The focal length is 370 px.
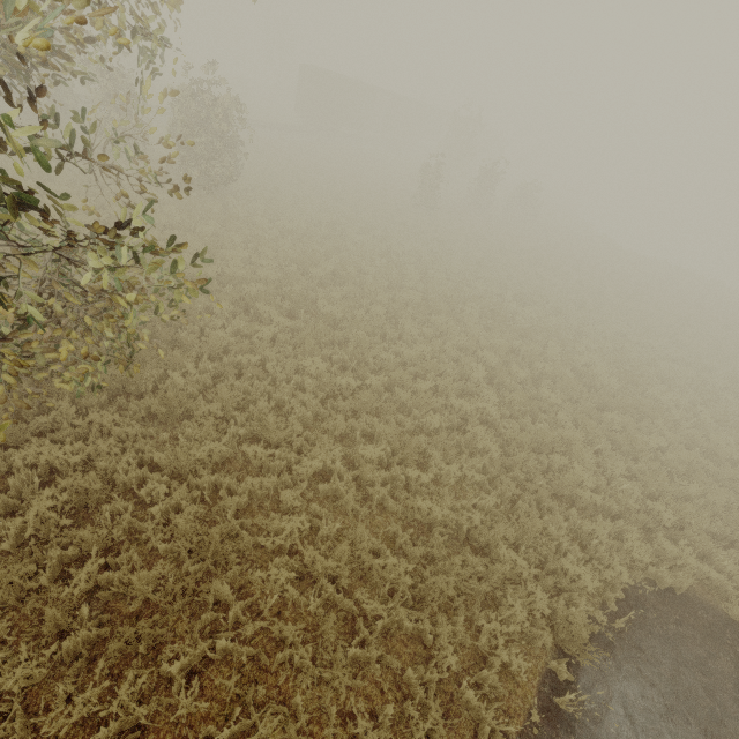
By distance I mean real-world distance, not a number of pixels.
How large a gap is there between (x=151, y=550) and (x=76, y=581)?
2.81 ft

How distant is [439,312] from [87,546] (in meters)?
11.2

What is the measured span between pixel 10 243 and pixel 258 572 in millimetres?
4602

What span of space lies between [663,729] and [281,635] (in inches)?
224

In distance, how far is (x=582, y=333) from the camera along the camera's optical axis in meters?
15.4

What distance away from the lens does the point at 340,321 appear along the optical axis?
36.0 ft

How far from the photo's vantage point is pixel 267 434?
22.5 feet

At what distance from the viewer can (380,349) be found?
34.2 ft

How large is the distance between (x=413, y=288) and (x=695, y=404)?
11220mm

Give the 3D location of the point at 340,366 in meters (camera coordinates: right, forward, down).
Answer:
(-0.78, 9.73, -0.08)

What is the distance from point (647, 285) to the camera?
81.1 ft

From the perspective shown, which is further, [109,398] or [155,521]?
[109,398]

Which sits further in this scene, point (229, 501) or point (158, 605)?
point (229, 501)

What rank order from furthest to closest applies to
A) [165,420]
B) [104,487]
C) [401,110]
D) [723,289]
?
[401,110], [723,289], [165,420], [104,487]

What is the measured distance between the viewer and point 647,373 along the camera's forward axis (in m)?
13.7

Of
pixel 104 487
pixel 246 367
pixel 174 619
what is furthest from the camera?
pixel 246 367

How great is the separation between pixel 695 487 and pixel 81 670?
38.9 ft

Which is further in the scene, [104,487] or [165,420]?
[165,420]

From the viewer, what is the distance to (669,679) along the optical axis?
588cm

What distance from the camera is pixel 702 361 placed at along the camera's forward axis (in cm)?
1619
